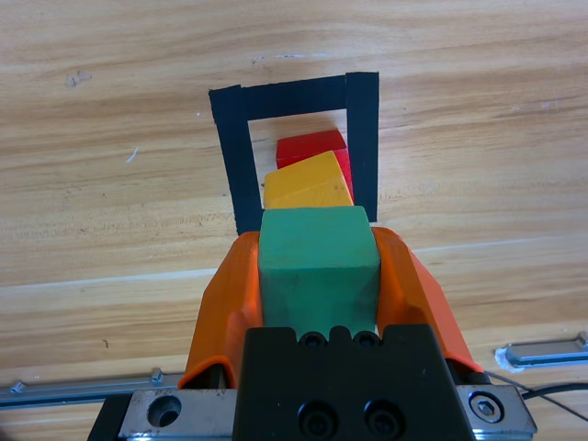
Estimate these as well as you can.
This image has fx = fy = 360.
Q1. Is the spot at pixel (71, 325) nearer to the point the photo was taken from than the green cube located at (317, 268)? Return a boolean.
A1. False

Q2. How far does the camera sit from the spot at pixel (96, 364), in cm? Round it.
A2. 33

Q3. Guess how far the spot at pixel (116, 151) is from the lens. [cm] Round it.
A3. 23

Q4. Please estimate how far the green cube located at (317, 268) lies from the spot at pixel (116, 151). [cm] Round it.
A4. 18

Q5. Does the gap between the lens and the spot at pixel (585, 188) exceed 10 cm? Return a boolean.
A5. True

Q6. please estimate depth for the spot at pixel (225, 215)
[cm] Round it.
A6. 26

